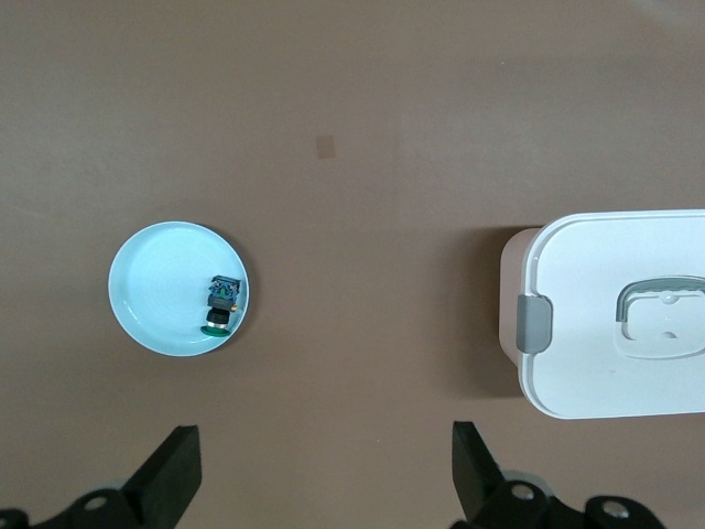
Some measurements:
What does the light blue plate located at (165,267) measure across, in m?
About 0.184 metres
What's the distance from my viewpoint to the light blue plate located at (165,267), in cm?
About 57.8 centimetres
